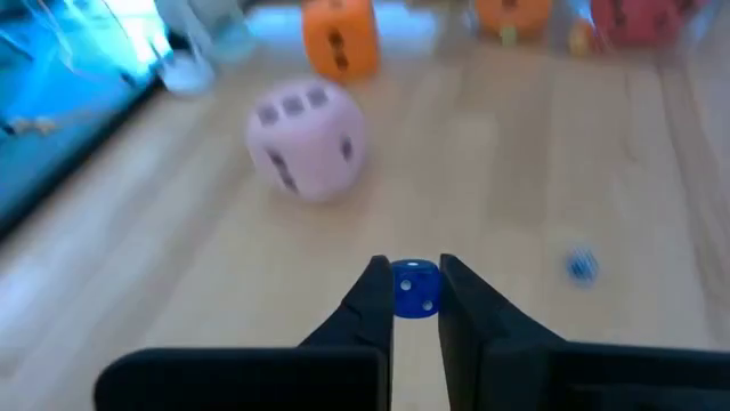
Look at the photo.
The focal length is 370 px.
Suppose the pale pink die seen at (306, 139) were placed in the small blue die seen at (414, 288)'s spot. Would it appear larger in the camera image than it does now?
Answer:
yes
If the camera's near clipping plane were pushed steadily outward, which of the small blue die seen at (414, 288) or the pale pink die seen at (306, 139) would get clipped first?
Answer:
the small blue die
